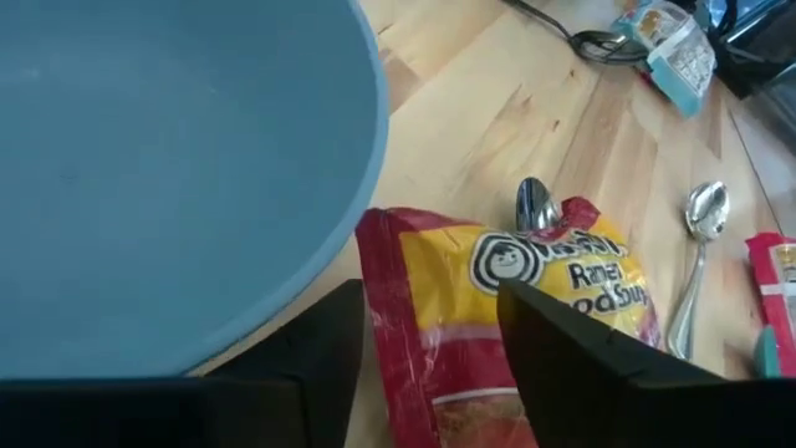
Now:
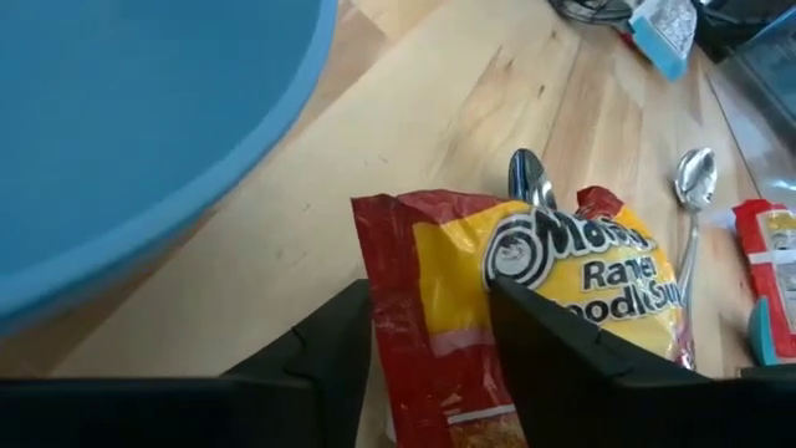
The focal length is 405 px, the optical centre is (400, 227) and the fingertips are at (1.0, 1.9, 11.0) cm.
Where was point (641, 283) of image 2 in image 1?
[608, 284]
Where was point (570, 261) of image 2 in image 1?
[556, 263]
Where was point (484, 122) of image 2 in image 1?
[500, 153]
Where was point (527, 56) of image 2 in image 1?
[545, 93]
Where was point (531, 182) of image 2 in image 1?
[537, 205]
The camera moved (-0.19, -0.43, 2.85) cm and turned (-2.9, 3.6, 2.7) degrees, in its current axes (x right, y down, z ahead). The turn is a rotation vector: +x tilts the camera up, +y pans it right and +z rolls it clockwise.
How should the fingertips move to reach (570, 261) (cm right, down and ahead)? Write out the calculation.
Same point in image 1: (556, 263)
Lens distortion: small
With the camera's turn undone = (556, 263) rotated by (2.9, -3.6, -2.7) degrees = (528, 235)
Parallax in x = 528 − 570 = -42 px
Pixels from centre = 528 − 400 = 128 px
Depth = (focal length × move right − pixels from centre × move ahead) / parallax = (405 × (-0.19) − 128 × 2.85) / (-42) = (-76.95 − 364.8) / (-42) = -441.75 / (-42) = 10.5 cm
Right of the camera = (x − centre x) × depth / focal length = (570 − 400) × 10.5 / 405 = 4.4 cm
Down from the camera = (y − centre y) × depth / focal length = (261 − 227) × 10.5 / 405 = 0.9 cm
Offset = (right, down, depth) − fingertips = (4.4, 0.9, 10.5) − (1.0, 1.9, 11.0) = (3.4, -1.0, -0.5) cm
Between the fingers? maybe
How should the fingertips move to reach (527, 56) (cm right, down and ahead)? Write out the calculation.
Same point in image 1: (545, 93)
Lens distortion: small
With the camera's turn undone = (545, 93) rotated by (2.9, -3.6, -2.7) degrees = (512, 67)
Parallax in x = 512 − 527 = -15 px
Pixels from centre = 512 − 400 = 112 px
Depth = (focal length × move right − pixels from centre × move ahead) / parallax = (405 × (-0.19) − 112 × 2.85) / (-15) = (-76.95 − 319.2) / (-15) = -396.15 / (-15) = 26.4 cm
Right of the camera ≈ 8.4 cm
Down from the camera ≈ -11.3 cm
Offset = (right, down, depth) − fingertips = (8.4, -11.3, 26.4) − (1.0, 1.9, 11.0) = (7.4, -13.2, 15.4) cm
Between the fingers? no
